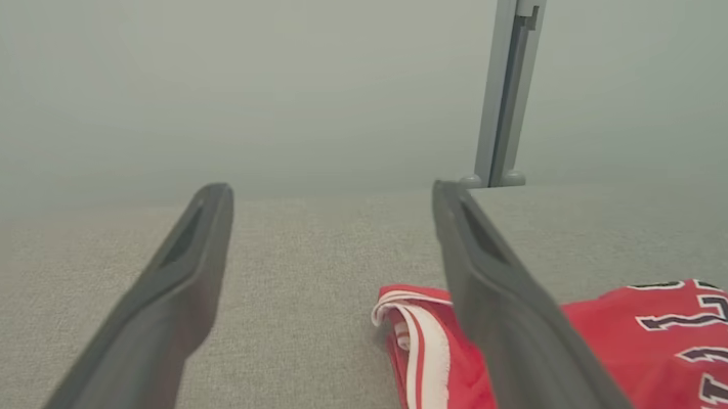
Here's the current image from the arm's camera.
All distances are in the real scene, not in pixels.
distance from the spot at x=68, y=7 to the spot at x=348, y=73:
371 mm
the spot at x=348, y=73 distance to camera:
702 mm
the spot at x=241, y=27 depth value:
641 mm
the spot at x=439, y=14 depth from viewpoint:
693 mm
Euclidean distance the spot at x=439, y=14 to the spot at x=241, y=27:
278 mm
distance from the spot at x=642, y=288 to the spot at x=407, y=52:
503 mm
